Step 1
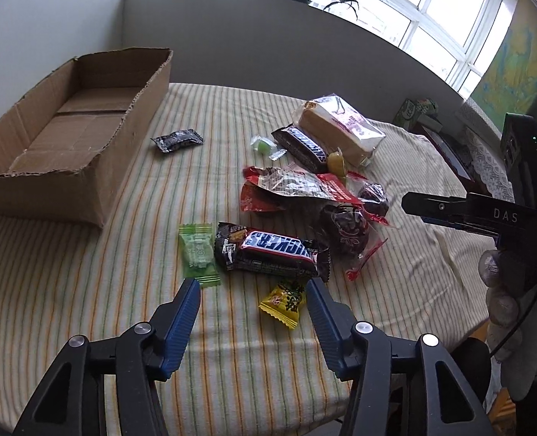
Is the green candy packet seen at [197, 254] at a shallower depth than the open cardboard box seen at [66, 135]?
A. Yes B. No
A.
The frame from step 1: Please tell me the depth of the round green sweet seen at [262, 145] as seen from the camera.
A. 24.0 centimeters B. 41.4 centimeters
A.
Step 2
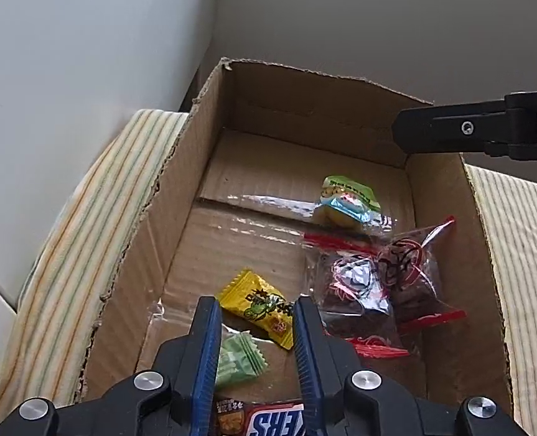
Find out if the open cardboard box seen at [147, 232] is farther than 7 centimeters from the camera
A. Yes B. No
A.
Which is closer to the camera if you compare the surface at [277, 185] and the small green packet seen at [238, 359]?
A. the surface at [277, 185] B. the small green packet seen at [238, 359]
B.
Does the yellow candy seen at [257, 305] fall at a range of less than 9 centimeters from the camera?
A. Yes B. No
B.
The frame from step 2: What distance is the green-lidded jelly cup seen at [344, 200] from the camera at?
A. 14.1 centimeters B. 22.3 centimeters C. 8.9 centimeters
B.
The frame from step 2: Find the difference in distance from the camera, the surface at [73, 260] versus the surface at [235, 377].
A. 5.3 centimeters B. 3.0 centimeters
B.
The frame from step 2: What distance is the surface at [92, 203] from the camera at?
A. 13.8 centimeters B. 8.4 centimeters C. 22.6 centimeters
C.
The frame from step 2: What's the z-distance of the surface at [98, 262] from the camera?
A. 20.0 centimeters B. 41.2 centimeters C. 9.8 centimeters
A.
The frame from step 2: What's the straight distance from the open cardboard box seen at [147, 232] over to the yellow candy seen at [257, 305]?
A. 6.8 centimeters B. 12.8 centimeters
A.
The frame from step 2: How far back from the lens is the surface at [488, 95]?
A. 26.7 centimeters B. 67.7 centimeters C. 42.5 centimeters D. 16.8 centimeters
B.
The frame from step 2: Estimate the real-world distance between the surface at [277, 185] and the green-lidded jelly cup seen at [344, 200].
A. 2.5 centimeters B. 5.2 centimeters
B.
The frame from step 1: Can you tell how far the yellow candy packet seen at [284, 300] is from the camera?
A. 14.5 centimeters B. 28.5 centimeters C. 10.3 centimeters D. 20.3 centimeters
A.
